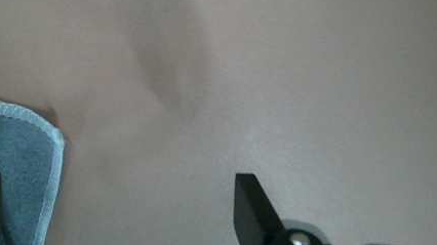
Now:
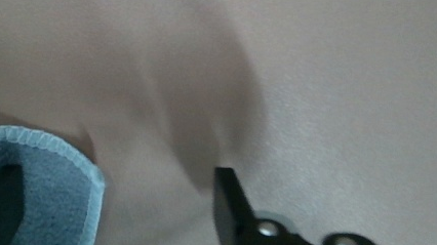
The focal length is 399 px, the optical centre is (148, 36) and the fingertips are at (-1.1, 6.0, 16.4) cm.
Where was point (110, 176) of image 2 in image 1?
[68, 136]
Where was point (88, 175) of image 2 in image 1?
[52, 137]
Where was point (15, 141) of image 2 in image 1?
out of view
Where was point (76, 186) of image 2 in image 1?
[42, 146]
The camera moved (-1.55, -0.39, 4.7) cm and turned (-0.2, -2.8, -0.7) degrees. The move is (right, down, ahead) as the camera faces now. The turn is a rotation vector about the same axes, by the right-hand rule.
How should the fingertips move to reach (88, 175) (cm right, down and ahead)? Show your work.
Same point in image 1: (52, 137)
Lens distortion: small
With the camera's turn undone = (52, 137) rotated by (0.2, 2.8, 0.7) degrees = (71, 133)
Shift in y = 133 - 175 = -42 px
Pixels from centre = 133 - 36 = 97 px
Depth = (focal length * move down - pixels from centre * move ahead) / shift = (399 * (-0.39) - 97 * 4.7) / (-42) = (-155.61 - 455.9) / (-42) = -611.51 / (-42) = 14.6 cm
Right of the camera = (x - centre x) * depth / focal length = (88 - 148) * 14.6 / 399 = -2.2 cm
Down from the camera = (y - centre y) * depth / focal length = (175 - 36) * 14.6 / 399 = 5.1 cm
From the fingertips = (right, down, depth) - fingertips = (-2.2, 5.1, 14.6) - (-1.1, 6.0, 16.4) = (-1.1, -0.9, -1.8) cm
Between the fingers? maybe
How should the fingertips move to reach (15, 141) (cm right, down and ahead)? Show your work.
Same point in image 1: out of view, so can't triangulate
Depth ≈ 14.6 cm
Right of the camera = (x - centre x) * depth / focal length = (15 - 148) * 14.6 / 399 = -4.9 cm
Down from the camera = (y - centre y) * depth / focal length = (141 - 36) * 14.6 / 399 = 3.8 cm
From the fingertips = (right, down, depth) - fingertips = (-4.9, 3.8, 14.6) - (-1.1, 6.0, 16.4) = (-3.8, -2.2, -1.8) cm
Between the fingers? no
